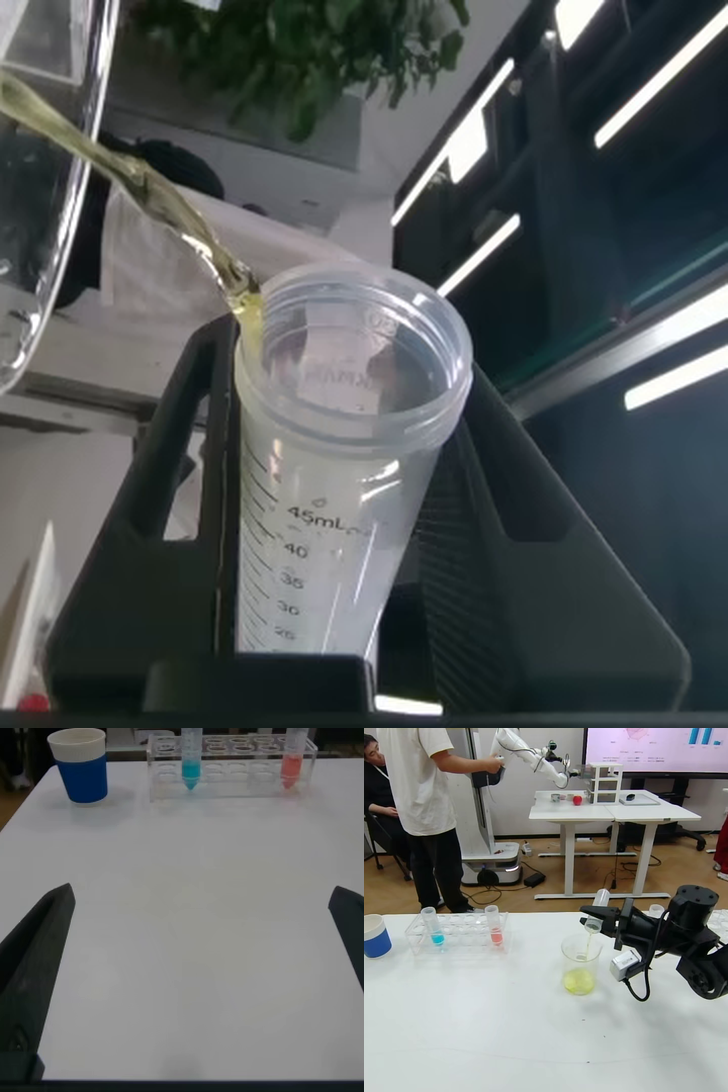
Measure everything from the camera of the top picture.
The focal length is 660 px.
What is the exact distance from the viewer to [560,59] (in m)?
4.827

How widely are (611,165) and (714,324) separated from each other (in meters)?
1.602

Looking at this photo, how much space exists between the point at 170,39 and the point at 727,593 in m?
3.500

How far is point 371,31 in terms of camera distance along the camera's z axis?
115.63 inches

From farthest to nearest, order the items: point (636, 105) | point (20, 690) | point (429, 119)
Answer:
point (636, 105), point (429, 119), point (20, 690)

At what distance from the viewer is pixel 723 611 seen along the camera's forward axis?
3.261 m

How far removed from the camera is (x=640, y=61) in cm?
438.2

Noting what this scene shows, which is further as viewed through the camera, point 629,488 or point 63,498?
point 629,488

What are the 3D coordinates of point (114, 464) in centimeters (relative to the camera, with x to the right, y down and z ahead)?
(-122.9, 49.3, 308.4)

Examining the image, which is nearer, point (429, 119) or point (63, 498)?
point (63, 498)

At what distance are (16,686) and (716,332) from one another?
126.96 inches

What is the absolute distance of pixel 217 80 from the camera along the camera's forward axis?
2.897 m

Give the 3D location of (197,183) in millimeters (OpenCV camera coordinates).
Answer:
(-624, -673, 2383)

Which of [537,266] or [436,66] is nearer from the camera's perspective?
[436,66]

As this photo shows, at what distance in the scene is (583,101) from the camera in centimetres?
472.3

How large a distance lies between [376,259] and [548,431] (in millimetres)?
1631

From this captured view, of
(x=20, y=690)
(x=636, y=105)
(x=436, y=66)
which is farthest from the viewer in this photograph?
(x=636, y=105)

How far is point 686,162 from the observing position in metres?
3.944

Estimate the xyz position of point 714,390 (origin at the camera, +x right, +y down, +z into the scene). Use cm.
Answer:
(171.4, 13.7, 351.4)

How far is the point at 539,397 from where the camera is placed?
4106 mm

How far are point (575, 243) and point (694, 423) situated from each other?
123.9cm

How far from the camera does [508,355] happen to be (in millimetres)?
4534

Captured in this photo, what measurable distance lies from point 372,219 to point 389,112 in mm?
581
